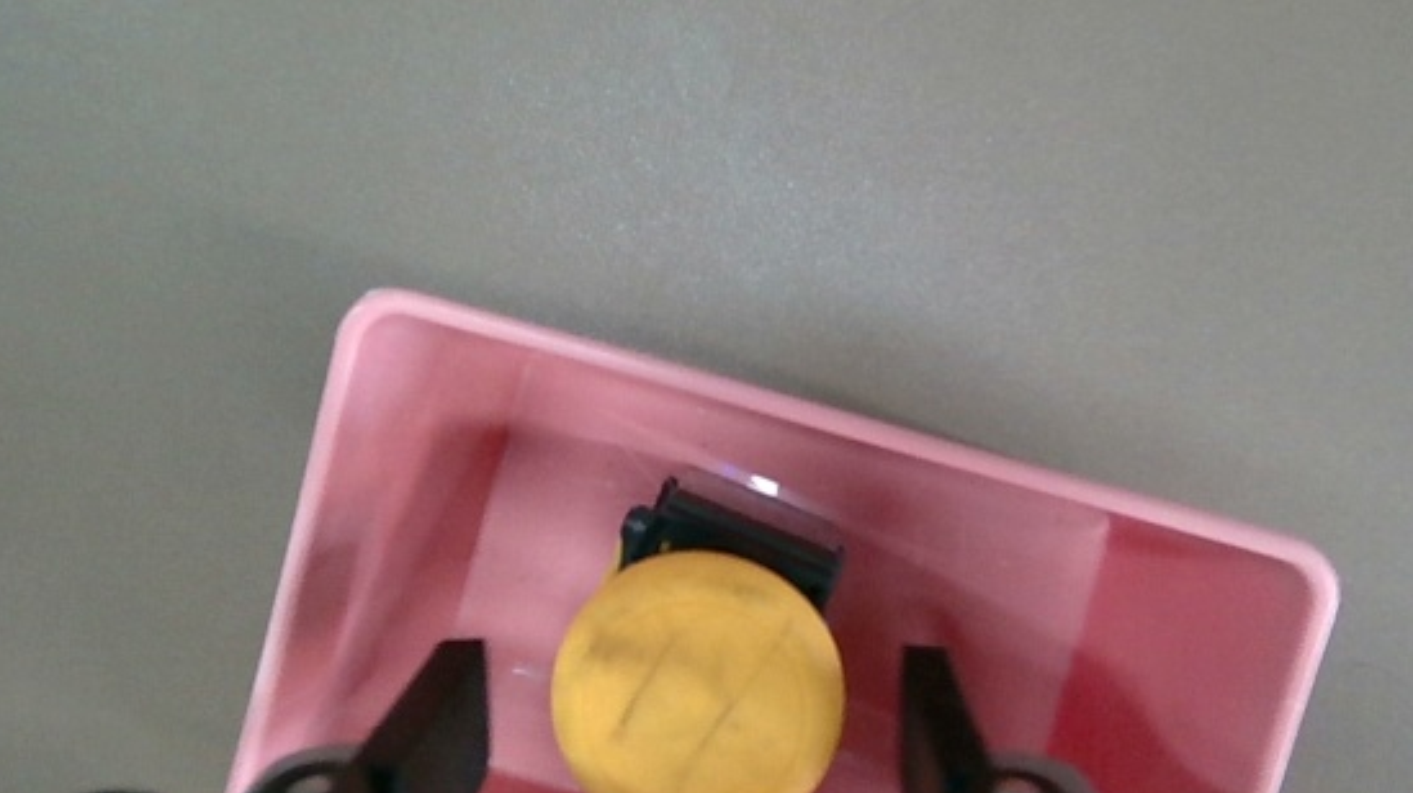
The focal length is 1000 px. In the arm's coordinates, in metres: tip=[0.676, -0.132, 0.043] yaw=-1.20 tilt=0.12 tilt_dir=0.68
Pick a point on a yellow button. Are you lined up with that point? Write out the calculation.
Yellow button: at (698, 681)
Spot straight below the gripper: (700, 693)
Error right in the image ≈ 0.004 m
Error up in the image ≈ 0.015 m
Image right, in the arm's axes = (cos(yaw), sin(yaw)) = (cos(-1.20), sin(-1.20)) = (0.362, -0.932)
Image up, in the arm's axes = (-sin(yaw), cos(yaw)) = (0.932, 0.362)
Move = error right × image right + error up × image up = 0.004 × (0.362, -0.932) + 0.015 × (0.932, 0.362) = (0.015, 0.002) m
New position = tip + move = (0.676, -0.132) + (0.015, 0.002) = (0.691, -0.130) m
Length of the move = √(0.015² + 0.002²) = 0.015 m
Lined up (within 0.02 m)? 0.015 < 0.02, so yes
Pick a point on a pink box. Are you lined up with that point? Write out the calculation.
Pink box: at (1133, 637)
Spot straight below the gripper: (700, 693)
Error right in the image ≈ 0.079 m
Error up in the image ≈ 0.001 m
Image right, in the arm's axes = (cos(yaw), sin(yaw)) = (cos(-1.20), sin(-1.20)) = (0.362, -0.932)
Image up, in the arm's axes = (-sin(yaw), cos(yaw)) = (0.932, 0.362)
Move = error right × image right + error up × image up = 0.079 × (0.362, -0.932) + 0.001 × (0.932, 0.362) = (0.030, -0.073) m
New position = tip + move = (0.676, -0.132) + (0.030, -0.073) = (0.706, -0.205) m
Length of the move = √(0.030² + (-0.073)²) = 0.079 m
Lined up (within 0.02 m)? 0.079 ≥ 0.02, so no
